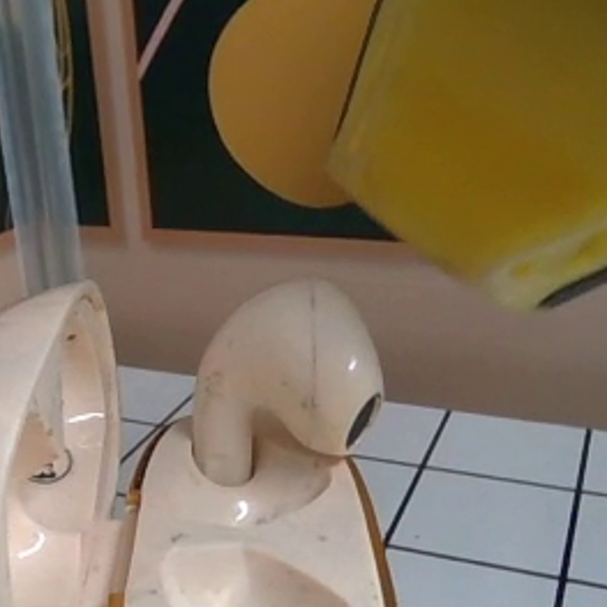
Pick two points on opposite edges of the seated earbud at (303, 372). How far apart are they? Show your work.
True size: about 1.8 cm
Endpoints: (196, 403), (376, 352)
Size in pixels = sqrt((376 - 196)^2 + (403 - 352)^2) = 187 px
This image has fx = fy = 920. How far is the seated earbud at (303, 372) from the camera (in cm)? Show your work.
Distance from the camera = focal length * true size / size in pixels = 920 * 1.8 / 187 = 8.9 cm
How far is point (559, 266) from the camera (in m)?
0.10
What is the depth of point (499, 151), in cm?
8.4
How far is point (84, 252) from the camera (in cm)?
85.5
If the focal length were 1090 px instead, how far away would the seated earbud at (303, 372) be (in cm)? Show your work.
Distance from the camera = focal length * true size / size in pixels = 1090 * 1.8 / 187 = 10.5 cm
